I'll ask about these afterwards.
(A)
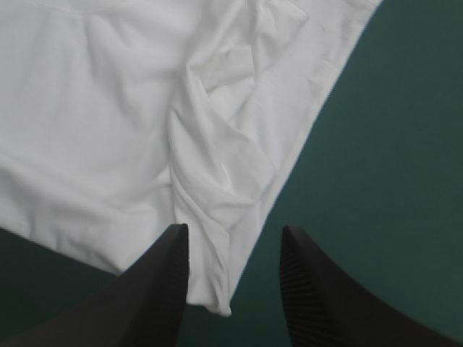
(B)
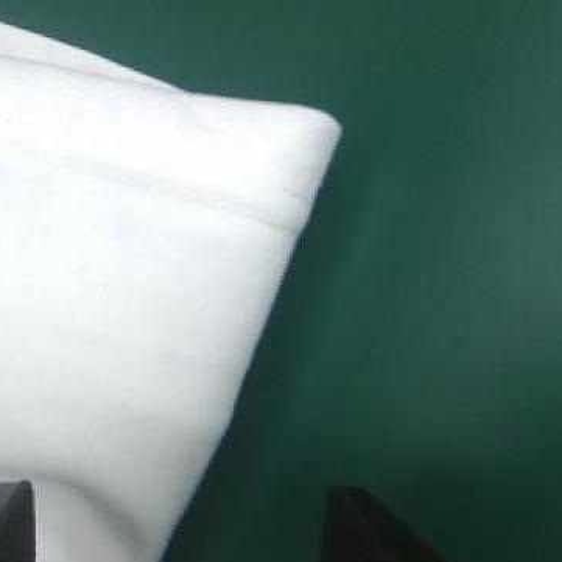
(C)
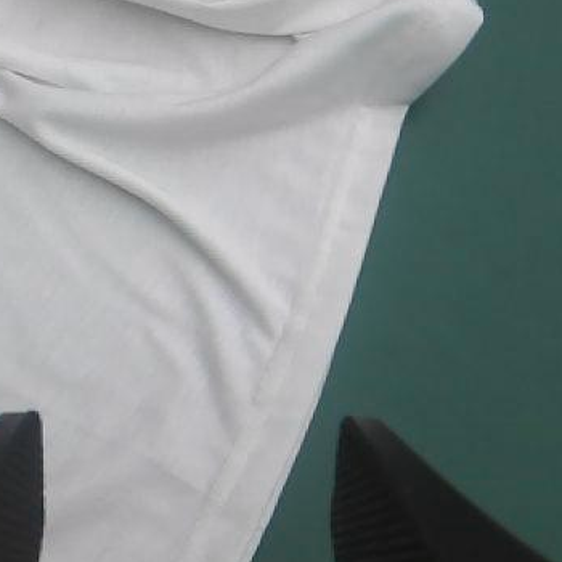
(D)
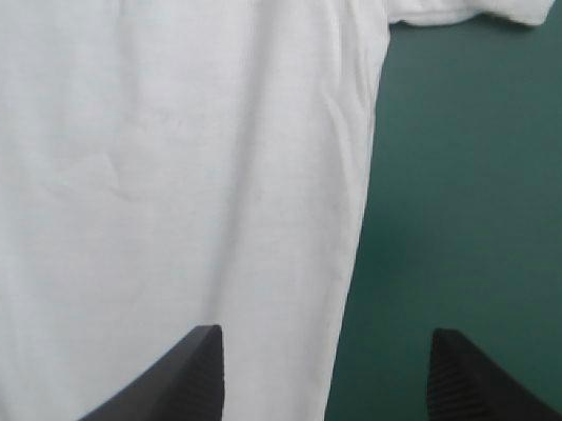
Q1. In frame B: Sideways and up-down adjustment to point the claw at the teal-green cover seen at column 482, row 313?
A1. Right by 5.6 cm; up by 2.7 cm.

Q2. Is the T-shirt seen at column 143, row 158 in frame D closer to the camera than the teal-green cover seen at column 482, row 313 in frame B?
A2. No.

